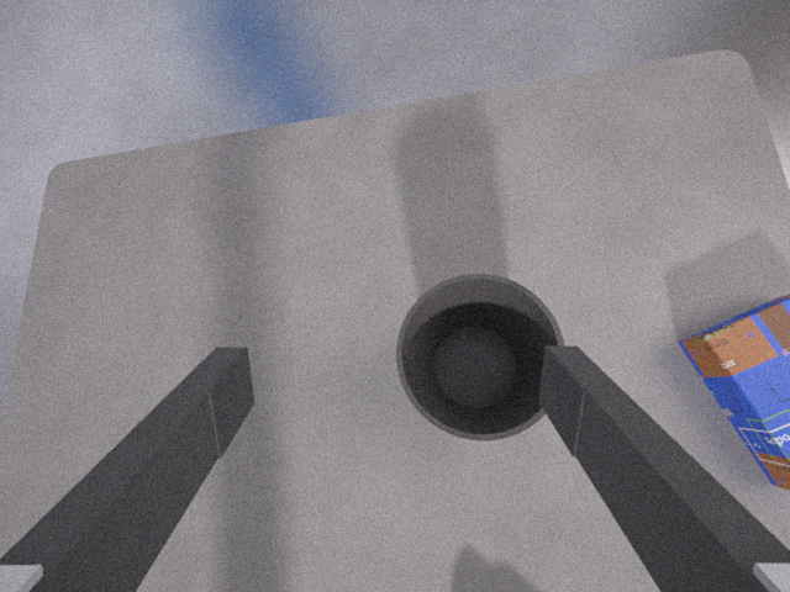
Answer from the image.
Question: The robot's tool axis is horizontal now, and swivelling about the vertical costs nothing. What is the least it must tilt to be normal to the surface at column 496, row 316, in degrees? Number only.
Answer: 4

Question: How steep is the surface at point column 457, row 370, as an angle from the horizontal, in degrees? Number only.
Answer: 0

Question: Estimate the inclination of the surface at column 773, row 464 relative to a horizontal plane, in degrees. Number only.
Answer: 90

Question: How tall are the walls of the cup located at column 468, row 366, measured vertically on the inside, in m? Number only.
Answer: 0.105

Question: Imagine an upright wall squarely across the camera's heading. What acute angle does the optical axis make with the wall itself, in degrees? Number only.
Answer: 17

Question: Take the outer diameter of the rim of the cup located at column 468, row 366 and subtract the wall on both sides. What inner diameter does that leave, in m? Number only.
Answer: 0.074

